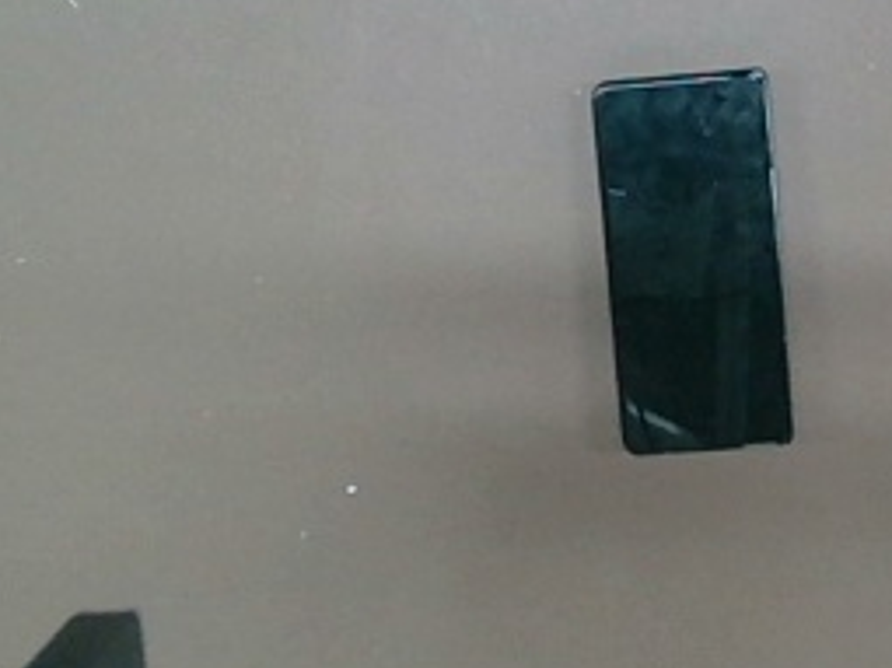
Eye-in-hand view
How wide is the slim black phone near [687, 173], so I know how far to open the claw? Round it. 7 cm
